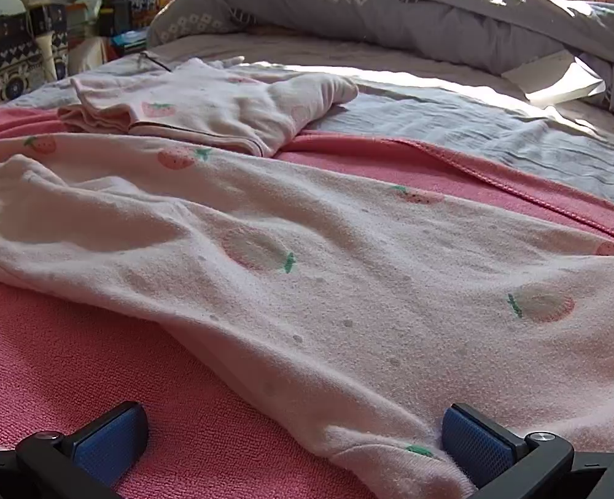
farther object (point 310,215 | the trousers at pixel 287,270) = point 310,215
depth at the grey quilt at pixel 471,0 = 72.0 centimeters
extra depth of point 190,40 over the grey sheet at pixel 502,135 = 41.7 centimeters
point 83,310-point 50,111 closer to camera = point 83,310
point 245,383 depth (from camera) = 14.1 centimeters
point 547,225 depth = 25.6 centimeters
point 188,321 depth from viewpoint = 15.1 centimeters
